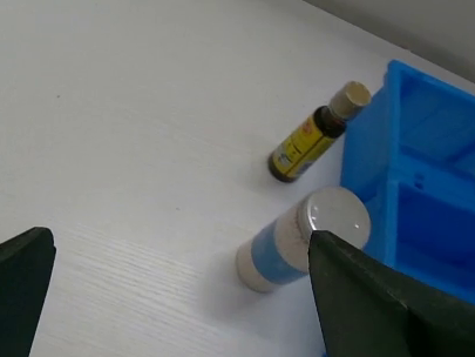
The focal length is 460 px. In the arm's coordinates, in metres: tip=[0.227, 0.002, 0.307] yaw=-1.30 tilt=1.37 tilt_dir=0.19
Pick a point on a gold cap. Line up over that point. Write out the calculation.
Gold cap: pixel (348, 101)
Where the gripper would land: (79, 353)
Gap right in the image ≈ 0.202 m
Gap up in the image ≈ 0.209 m
Image right, in the arm's axes = (cos(yaw), sin(yaw)) = (cos(-1.30), sin(-1.30)) = (0.267, -0.964)
Image up, in the arm's axes = (-sin(yaw), cos(yaw)) = (0.964, 0.267)
Move = gap right × image right + gap up × image up = 0.202 × (0.267, -0.964) + 0.209 × (0.964, 0.267) = (0.255, -0.139) m
New position = tip + move = (0.227, 0.002) + (0.255, -0.139) = (0.482, -0.137) m
Distance to move = √(0.255² + (-0.139)²) = 0.290 m
Already lined up (within 0.02 m)? 0.290 ≥ 0.02, so no
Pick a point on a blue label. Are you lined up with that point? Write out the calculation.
Blue label: pixel (276, 270)
Where the gripper would land: (79, 353)
Gap right in the image ≈ 0.157 m
Gap up in the image ≈ 0.068 m
Image right, in the arm's axes = (cos(yaw), sin(yaw)) = (cos(-1.30), sin(-1.30)) = (0.267, -0.964)
Image up, in the arm's axes = (-sin(yaw), cos(yaw)) = (0.964, 0.267)
Move = gap right × image right + gap up × image up = 0.157 × (0.267, -0.964) + 0.068 × (0.964, 0.267) = (0.107, -0.133) m
New position = tip + move = (0.227, 0.002) + (0.107, -0.133) = (0.334, -0.131) m
Distance to move = √(0.107² + (-0.133)²) = 0.171 m
Lined up (within 0.02 m)? 0.171 ≥ 0.02, so no
